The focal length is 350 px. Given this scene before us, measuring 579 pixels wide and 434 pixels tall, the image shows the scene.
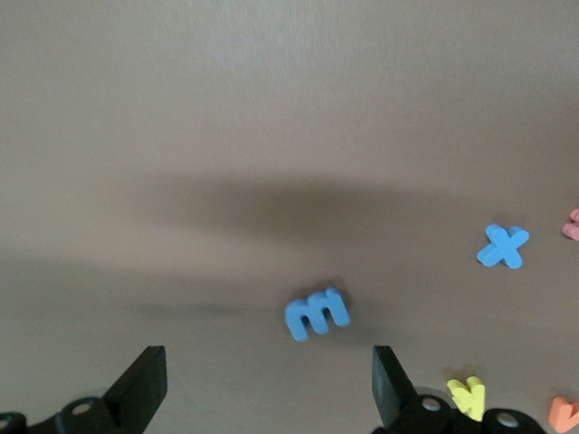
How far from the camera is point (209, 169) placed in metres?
0.190

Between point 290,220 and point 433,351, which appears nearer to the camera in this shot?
point 290,220

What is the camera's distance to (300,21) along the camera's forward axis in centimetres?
16.9

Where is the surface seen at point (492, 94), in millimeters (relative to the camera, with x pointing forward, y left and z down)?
(184, -106, -67)

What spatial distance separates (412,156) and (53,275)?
217 mm

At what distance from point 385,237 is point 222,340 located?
0.121 metres

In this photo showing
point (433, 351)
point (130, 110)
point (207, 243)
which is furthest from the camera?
point (433, 351)

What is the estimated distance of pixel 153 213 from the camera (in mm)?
196

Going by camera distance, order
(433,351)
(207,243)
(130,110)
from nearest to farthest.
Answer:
(130,110)
(207,243)
(433,351)

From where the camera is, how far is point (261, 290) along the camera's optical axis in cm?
21.4

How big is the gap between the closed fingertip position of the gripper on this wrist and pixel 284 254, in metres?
0.060

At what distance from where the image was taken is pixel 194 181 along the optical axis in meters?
0.192

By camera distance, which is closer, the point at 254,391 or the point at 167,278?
the point at 167,278

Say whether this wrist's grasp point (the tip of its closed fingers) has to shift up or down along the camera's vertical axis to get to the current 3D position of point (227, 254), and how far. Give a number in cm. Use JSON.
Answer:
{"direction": "up", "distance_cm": 4.3}

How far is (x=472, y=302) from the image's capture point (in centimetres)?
22.3

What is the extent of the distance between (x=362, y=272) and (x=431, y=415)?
0.381 ft

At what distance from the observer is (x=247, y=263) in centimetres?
20.8

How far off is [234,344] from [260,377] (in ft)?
0.100

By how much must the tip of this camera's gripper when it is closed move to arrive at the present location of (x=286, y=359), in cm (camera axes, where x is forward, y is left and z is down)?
(6.6, -0.6, 2.9)

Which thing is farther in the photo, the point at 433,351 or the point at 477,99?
the point at 433,351

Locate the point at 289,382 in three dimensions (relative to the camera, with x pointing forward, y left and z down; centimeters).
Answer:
(23.5, 0.2, 10.9)

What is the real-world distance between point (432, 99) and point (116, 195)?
7.01 inches

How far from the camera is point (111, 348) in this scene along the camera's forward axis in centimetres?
22.1

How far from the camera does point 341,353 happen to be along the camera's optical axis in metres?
0.230

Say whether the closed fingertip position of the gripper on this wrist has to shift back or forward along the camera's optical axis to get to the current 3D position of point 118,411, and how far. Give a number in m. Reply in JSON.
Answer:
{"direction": "back", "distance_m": 0.053}

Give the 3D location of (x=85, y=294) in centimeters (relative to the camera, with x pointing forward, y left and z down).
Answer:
(20.9, 12.4, 4.4)

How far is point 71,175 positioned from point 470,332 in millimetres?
260
